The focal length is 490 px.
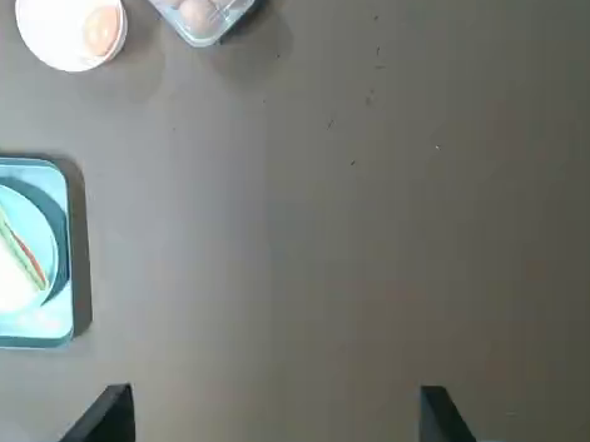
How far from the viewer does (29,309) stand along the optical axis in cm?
62.8

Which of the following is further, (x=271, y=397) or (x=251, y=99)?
(x=271, y=397)

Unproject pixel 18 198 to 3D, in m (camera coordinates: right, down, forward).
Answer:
(-0.340, -0.028, 0.603)

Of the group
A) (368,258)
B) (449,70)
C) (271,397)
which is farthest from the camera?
(271,397)

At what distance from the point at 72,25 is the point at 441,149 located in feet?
1.494

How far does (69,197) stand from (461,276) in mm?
508

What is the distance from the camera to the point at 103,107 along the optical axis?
0.596 m

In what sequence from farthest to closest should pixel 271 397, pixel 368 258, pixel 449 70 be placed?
pixel 271 397 → pixel 368 258 → pixel 449 70

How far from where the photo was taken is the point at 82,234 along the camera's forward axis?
628 mm

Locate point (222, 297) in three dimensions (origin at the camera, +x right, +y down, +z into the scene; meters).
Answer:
(-0.094, 0.100, 0.635)

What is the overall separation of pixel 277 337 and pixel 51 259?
30.4cm

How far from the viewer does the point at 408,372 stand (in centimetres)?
64.4

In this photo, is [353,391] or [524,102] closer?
[524,102]

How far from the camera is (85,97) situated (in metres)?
0.595

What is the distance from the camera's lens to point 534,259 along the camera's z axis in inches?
23.88

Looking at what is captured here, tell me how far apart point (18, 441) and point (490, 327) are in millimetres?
672

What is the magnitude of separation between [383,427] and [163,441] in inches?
12.12

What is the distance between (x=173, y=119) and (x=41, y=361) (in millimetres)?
377

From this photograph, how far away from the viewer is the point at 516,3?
1.809ft

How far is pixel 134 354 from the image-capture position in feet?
2.153

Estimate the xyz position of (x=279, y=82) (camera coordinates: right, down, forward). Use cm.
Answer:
(-1.7, -16.6, 58.1)

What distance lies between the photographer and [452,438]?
0.363 ft

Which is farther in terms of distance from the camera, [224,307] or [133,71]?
[224,307]
